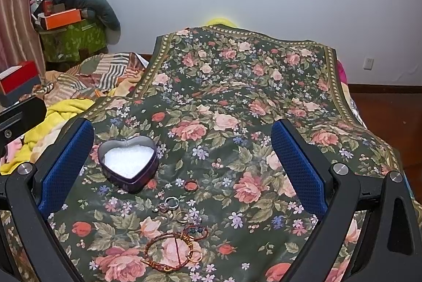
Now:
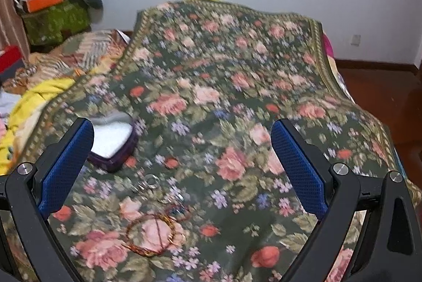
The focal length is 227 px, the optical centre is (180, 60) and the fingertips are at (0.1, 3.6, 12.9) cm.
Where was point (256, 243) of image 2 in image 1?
[270, 260]
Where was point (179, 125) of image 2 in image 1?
[200, 150]
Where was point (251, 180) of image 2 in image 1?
[267, 202]
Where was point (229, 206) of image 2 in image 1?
[245, 227]
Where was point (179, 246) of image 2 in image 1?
[197, 263]
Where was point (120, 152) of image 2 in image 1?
[141, 174]
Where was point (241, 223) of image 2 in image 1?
[256, 242]
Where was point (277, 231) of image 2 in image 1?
[290, 249]
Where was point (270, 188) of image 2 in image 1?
[284, 210]
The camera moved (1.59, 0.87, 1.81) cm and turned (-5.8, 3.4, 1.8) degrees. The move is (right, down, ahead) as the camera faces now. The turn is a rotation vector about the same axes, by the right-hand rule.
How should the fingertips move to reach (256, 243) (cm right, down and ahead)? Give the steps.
In image 1: (270, 260)
Lens distortion: too large to triangulate
Depth by eye ≈ 16.6 cm
Right of the camera ≈ 7.9 cm
Down from the camera ≈ 18.9 cm
Offset = (right, down, depth) − fingertips = (7.9, 18.9, 16.6) − (0.1, 3.6, 12.9) = (7.8, 15.3, 3.7) cm
Would closing now pinch that exact spot? no
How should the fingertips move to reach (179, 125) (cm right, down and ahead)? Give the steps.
In image 1: (200, 150)
Lens distortion: small
With the camera's turn undone = (200, 150) rotated by (5.8, -3.4, -1.8) degrees = (188, 124)
Parallax in x = 188 − 179 = 9 px, too small to triangulate
Depth by eye ≈ 35.4 cm
Right of the camera ≈ 0.0 cm
Down from the camera ≈ 10.5 cm
Offset = (right, down, depth) − fingertips = (0.0, 10.5, 35.4) − (0.1, 3.6, 12.9) = (-0.1, 6.9, 22.5) cm
Would closing now pinch that exact spot? no
